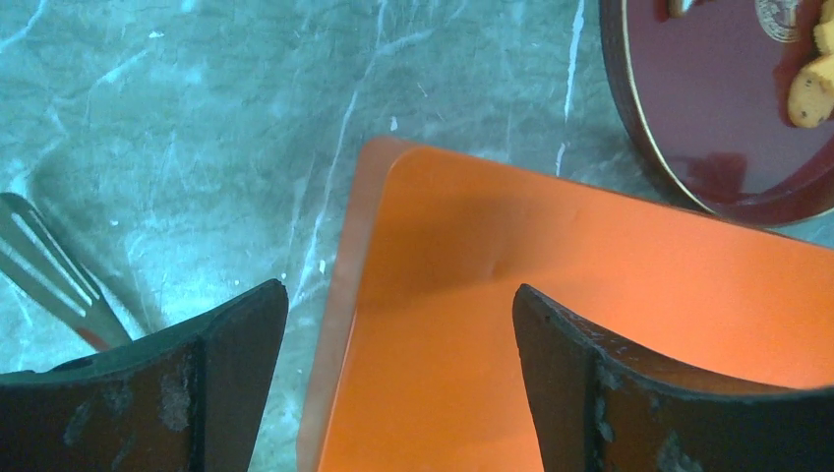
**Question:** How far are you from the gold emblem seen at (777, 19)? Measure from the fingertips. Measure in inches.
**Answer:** 11.7 inches

